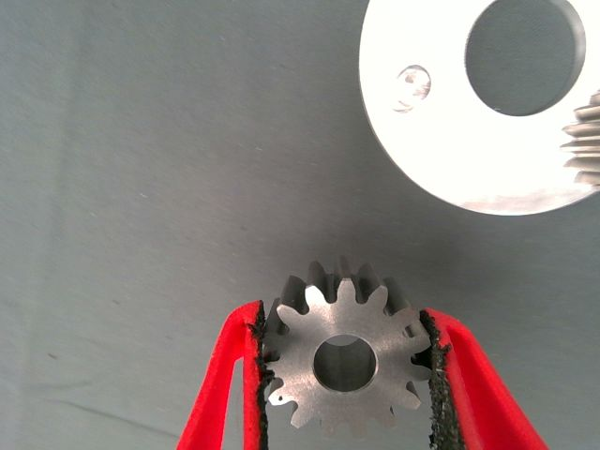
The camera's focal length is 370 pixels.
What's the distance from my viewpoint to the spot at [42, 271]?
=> 19cm
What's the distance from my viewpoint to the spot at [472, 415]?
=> 7cm
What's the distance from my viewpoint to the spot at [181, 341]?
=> 19cm
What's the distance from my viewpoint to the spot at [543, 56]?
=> 15cm
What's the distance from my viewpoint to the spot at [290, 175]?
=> 17cm
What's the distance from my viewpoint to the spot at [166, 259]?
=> 18cm
